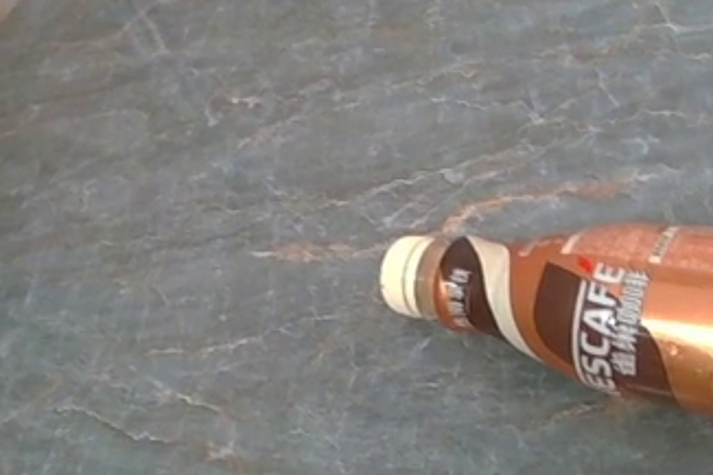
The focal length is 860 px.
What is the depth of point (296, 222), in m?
0.415
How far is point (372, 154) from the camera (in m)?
0.425
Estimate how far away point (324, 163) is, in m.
0.434
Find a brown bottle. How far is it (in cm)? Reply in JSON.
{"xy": [709, 320], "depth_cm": 24.2}
